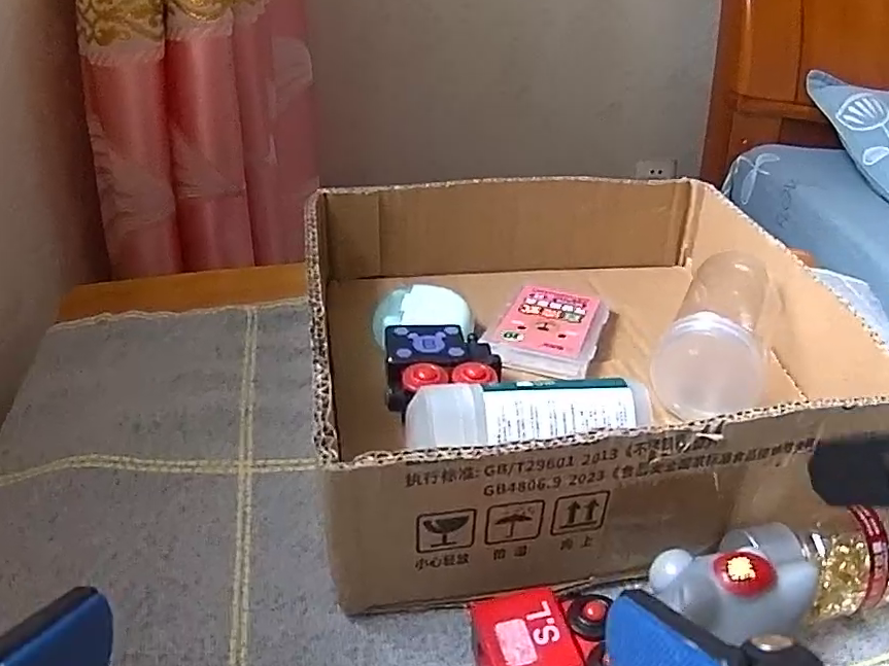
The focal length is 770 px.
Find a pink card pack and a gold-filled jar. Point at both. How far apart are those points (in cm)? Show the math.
Pink card pack: pixel (550, 330), depth ≈ 38.5 cm
Gold-filled jar: pixel (869, 562), depth ≈ 24.2 cm
Offset in the image plane ≈ 13.9 cm
Depth offset = 38.5 - 24.2 = 14.3 cm
Distance = √(offset in the image plane² + depth offset²) = √(13.9² + 14.3²) = 19.9 cm
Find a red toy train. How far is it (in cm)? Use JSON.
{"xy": [545, 665], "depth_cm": 23.3}
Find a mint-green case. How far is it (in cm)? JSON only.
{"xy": [416, 310], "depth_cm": 38.8}
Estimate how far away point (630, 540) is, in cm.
27.5
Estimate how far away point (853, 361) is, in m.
0.31
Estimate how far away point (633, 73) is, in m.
1.22
